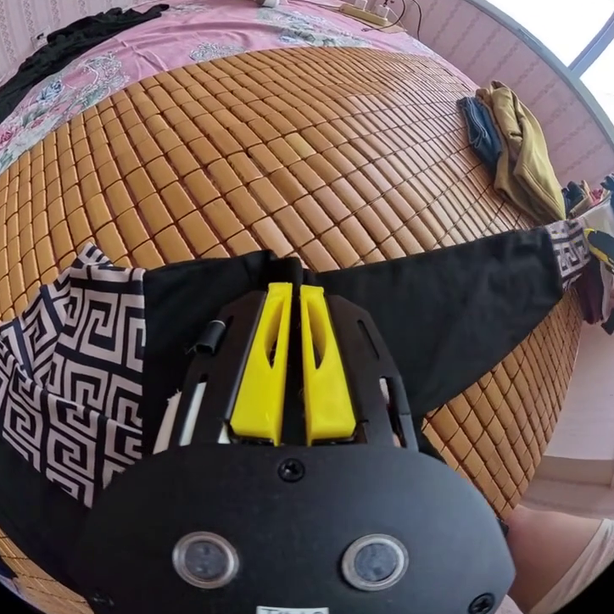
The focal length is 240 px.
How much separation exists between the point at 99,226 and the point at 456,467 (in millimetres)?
470

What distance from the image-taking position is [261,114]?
24.8 cm

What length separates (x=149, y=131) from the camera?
20.5cm

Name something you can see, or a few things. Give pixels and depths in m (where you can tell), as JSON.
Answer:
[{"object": "folded mustard garment", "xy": [522, 147]}, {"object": "dark garment", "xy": [52, 50]}, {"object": "power strip", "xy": [369, 15]}, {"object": "black long sleeve shirt", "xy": [433, 309]}, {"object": "bamboo mat", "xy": [230, 147], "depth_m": 0.226}]

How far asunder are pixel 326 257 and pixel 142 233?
183 millimetres

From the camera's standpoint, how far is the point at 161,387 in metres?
0.162

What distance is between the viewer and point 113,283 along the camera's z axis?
0.528ft

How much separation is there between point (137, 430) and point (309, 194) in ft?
0.907

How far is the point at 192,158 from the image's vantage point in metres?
0.213

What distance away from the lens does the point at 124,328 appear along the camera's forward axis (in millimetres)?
161

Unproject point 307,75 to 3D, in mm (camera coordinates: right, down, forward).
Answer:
(4, -404, 292)

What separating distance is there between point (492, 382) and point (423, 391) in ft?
0.414

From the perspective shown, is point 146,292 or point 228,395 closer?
point 228,395

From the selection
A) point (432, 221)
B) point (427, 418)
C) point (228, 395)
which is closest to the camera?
point (228, 395)

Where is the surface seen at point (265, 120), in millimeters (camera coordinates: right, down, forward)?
(-53, -244, 249)

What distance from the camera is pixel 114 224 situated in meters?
0.181

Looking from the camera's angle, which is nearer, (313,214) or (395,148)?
(313,214)

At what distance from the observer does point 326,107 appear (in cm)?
27.8
